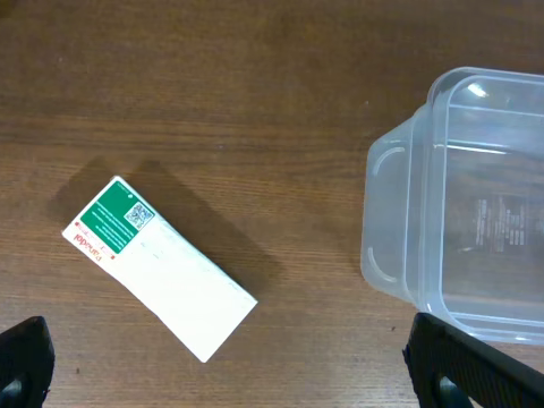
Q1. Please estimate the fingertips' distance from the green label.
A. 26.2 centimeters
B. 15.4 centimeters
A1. B.

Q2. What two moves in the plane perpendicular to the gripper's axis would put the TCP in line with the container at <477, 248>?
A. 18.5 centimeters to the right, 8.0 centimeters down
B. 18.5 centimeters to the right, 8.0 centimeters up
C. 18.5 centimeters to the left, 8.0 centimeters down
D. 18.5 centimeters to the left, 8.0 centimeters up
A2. A.

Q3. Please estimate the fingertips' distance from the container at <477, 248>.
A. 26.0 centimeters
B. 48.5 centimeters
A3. A.

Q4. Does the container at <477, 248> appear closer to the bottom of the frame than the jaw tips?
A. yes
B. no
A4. B.

